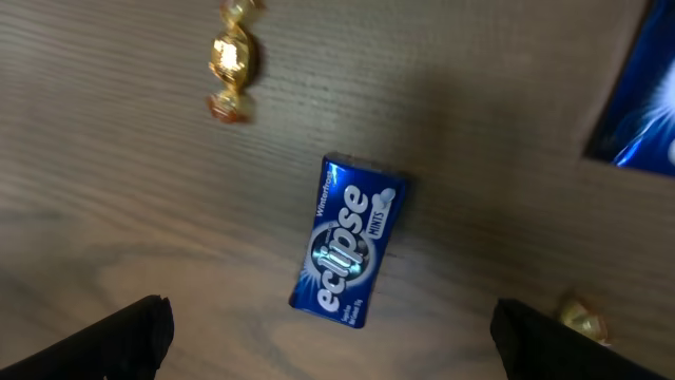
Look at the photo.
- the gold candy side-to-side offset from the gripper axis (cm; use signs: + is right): -4.8
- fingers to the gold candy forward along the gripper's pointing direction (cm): 8.8
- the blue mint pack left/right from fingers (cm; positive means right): 0.4
